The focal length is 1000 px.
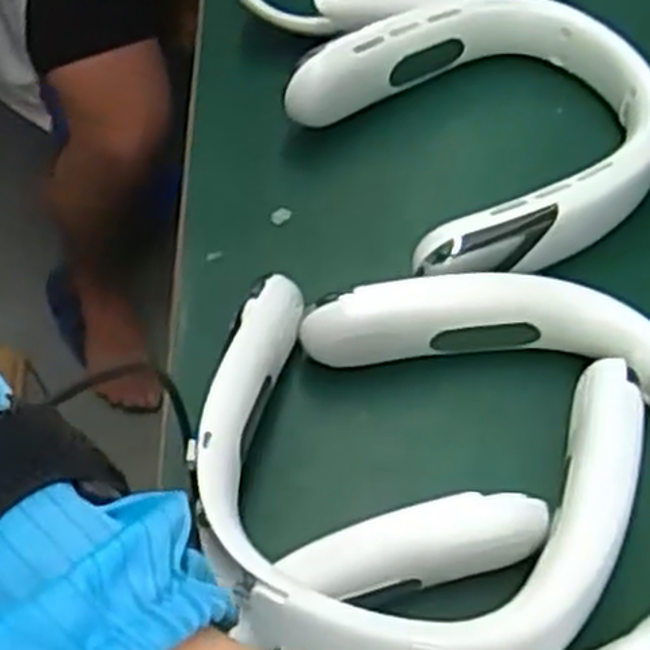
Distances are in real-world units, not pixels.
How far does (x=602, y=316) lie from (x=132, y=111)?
26.83 inches

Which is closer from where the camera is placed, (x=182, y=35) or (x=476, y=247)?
(x=476, y=247)

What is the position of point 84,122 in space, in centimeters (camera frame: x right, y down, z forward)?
(-26.1, -22.0, 107.5)

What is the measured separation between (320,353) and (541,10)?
279mm

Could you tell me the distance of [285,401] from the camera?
0.58m

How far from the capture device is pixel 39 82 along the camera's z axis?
112.3cm

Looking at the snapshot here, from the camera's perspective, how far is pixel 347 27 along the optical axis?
655 mm

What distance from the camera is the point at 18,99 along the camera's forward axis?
1.16m

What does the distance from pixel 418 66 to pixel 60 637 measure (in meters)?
0.56

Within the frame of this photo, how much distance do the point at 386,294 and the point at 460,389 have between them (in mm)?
76

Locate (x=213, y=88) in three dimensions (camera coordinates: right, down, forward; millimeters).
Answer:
(-77, -165, 692)

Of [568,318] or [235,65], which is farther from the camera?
[235,65]

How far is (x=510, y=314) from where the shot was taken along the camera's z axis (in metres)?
0.53

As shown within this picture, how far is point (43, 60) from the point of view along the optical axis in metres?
1.11

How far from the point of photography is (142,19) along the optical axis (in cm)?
107.7

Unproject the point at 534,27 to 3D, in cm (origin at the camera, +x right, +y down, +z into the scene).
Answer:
(13.8, -19.6, 65.7)

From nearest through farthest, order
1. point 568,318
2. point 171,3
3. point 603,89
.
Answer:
point 568,318 → point 603,89 → point 171,3

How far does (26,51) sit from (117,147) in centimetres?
15.8

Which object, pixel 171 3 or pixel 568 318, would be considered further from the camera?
pixel 171 3

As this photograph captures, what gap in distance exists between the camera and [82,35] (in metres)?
1.09

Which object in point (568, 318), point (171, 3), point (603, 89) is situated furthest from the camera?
point (171, 3)

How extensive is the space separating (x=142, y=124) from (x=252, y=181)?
47.7 centimetres

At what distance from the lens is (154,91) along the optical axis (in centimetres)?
105.8
